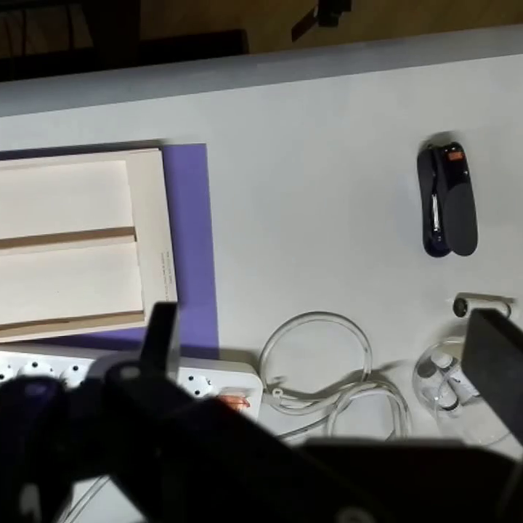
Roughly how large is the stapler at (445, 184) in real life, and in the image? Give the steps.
True size ≈ 11.5 cm
Edge pixels: (443, 146), (451, 250)
Size in pixels = sqrt((451 - 443)^2 + (250 - 146)^2) = 104 px
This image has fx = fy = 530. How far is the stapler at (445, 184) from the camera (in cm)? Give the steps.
Distance from the camera = focal length * true size / size in pixels = 530 * 11.5 / 104 = 58.6 cm
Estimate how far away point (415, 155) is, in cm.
62.1
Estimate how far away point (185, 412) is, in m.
0.10
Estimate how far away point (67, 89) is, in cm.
55.0
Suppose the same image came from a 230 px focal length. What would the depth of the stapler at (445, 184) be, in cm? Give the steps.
Distance from the camera = focal length * true size / size in pixels = 230 * 11.5 / 104 = 25.4 cm
